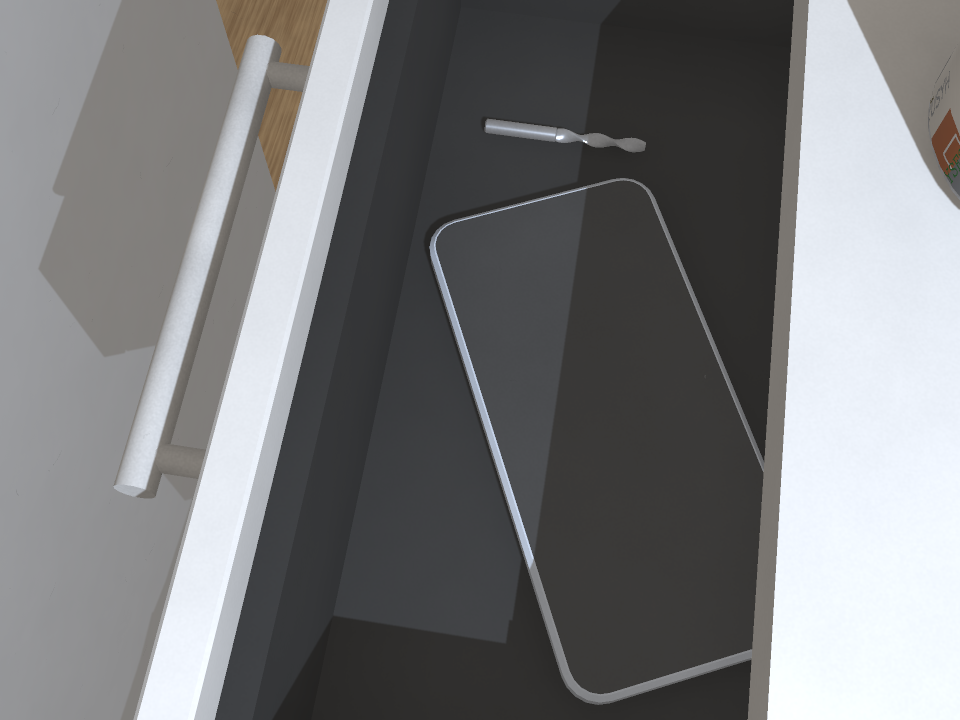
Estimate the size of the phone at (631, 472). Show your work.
Real size ≈ 15.8 cm
Opposite edges: (545, 196), (696, 676)
Apparent size = √((696 - 545)² + (676 - 196)²) = 503 px
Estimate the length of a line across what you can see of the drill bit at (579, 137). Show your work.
Real size ≈ 5.5 cm
Opposite edges: (485, 125), (644, 146)
Apparent size = √((644 - 485)² + (146 - 125)²) = 160 px
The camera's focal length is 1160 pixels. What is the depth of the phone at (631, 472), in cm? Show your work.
Depth = focal length · real size / apparent size = 1160 · 15.8 / 503 = 36.4 cm
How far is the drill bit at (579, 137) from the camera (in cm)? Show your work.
Depth = focal length · real size / apparent size = 1160 · 5.5 / 160 = 39.9 cm
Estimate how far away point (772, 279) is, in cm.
37.7
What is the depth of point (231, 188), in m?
0.333
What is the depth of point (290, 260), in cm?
27.3
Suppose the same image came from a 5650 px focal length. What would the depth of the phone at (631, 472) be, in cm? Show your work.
Depth = focal length · real size / apparent size = 5650 · 15.8 / 503 = 177.5 cm
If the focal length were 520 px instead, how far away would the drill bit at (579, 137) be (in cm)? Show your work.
Depth = focal length · real size / apparent size = 520 · 5.5 / 160 = 17.9 cm
